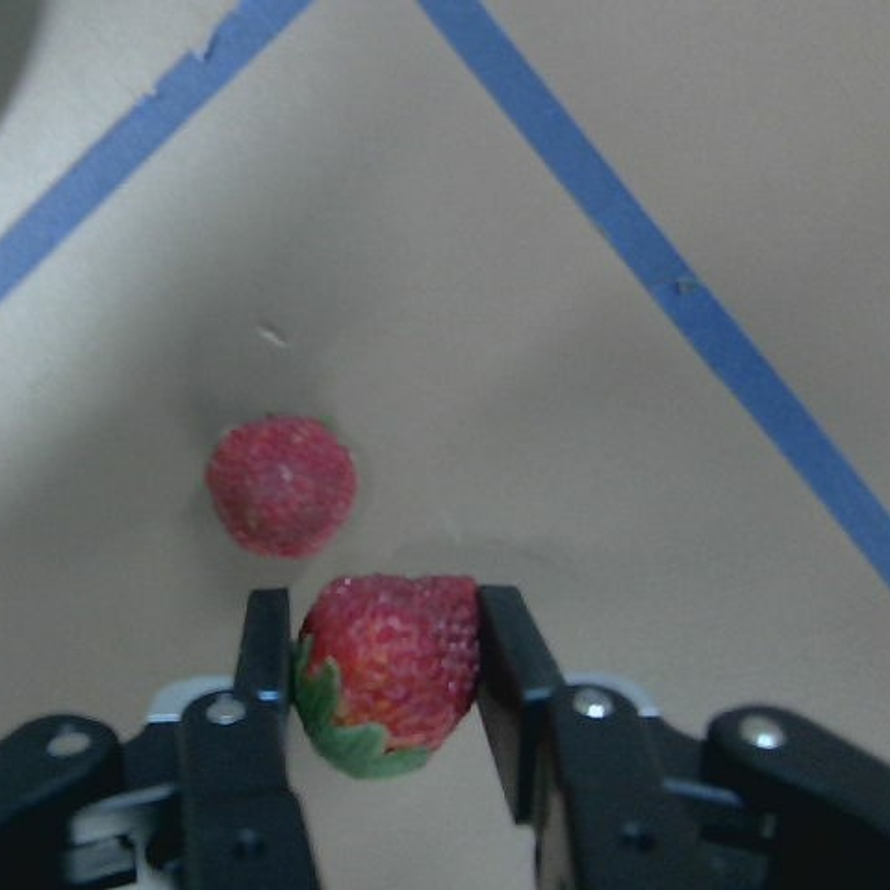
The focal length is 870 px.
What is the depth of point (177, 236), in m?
0.19
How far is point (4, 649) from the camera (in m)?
0.21
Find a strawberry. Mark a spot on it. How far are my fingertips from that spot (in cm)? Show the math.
Where the fingertips would meet: pixel (385, 652), depth: about 15.9 cm
Strawberry: pixel (384, 681), depth: about 12.9 cm
Forward = object depth - fingertip depth = 12.9 - 15.9 = -3.0 cm
Right of the fingertips: about -0.2 cm
Down from the fingertips: about -0.3 cm
Straight-line distance = sqrt(forward^2 + right^2 + down^2) = sqrt((-3.0)^2 + (-0.2)^2 + (-0.3)^2) = 3.0 cm
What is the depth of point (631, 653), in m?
0.20
